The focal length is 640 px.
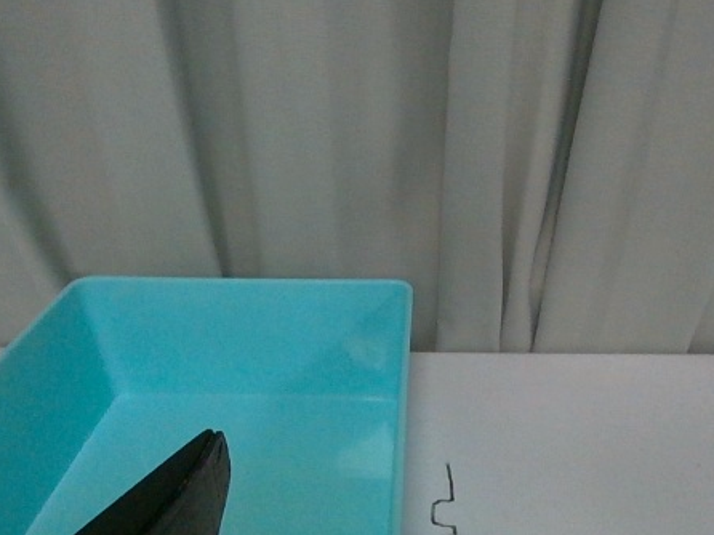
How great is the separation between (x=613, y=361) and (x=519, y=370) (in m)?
0.086

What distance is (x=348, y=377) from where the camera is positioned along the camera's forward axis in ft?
1.608

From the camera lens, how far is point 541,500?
406 millimetres

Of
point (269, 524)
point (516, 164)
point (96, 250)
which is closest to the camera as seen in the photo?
point (269, 524)

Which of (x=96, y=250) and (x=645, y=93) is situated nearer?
(x=645, y=93)

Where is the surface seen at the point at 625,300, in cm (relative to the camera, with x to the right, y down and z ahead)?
(22.0, 2.7, 50.5)

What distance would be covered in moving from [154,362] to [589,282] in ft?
1.135

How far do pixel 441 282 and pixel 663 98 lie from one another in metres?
0.209

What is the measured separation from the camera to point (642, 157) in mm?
435

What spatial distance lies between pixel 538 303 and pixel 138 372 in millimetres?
324

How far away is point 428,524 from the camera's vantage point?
0.394 metres

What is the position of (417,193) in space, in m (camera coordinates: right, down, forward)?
(0.046, -0.056, 0.488)

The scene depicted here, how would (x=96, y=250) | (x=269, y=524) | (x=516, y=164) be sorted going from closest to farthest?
(x=269, y=524) < (x=516, y=164) < (x=96, y=250)

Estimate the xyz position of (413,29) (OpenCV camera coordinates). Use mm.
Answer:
(38, -157, 429)

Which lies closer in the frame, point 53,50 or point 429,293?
point 53,50

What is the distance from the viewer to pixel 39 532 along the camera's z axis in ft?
1.331

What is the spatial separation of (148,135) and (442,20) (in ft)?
0.710

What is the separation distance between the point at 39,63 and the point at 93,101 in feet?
0.142

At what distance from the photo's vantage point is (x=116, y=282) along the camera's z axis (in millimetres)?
471

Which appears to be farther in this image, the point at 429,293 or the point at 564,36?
the point at 429,293

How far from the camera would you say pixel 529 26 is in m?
0.404

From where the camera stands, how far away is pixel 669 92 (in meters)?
0.411

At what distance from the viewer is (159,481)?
85 mm
